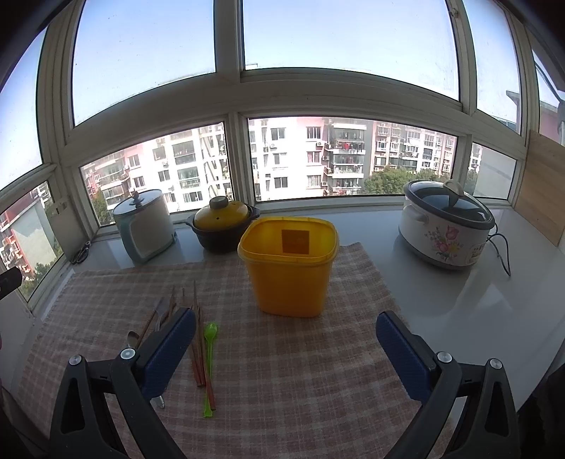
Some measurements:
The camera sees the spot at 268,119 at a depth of 22.3 inches.
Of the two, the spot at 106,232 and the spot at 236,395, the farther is the spot at 106,232.
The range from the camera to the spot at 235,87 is 17.7 inches.
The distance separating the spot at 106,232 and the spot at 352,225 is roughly 36.3 inches.
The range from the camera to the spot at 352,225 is 24.5 inches.
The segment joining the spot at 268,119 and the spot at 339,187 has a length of 13.1 inches.
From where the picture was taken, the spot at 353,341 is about 12.5 inches away.
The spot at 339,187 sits 28.4 inches from the camera.
